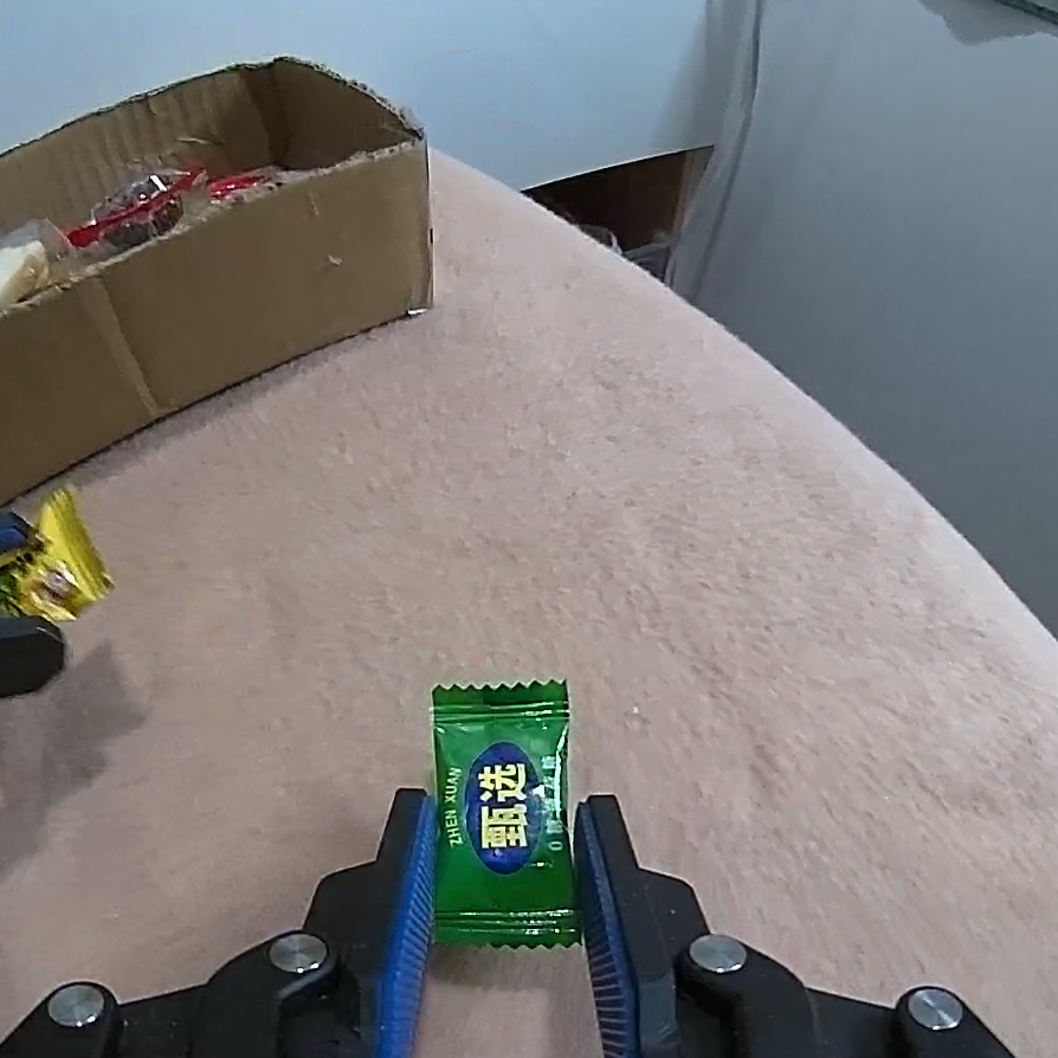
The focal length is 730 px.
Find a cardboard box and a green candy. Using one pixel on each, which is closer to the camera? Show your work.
Cardboard box: at (289, 270), depth: about 18.5 cm
Green candy: at (505, 878), depth: about 11.8 cm
Depths: 11.8 < 18.5
Answer: green candy
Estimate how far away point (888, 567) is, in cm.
17.7
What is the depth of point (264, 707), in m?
0.161
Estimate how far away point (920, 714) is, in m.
0.157
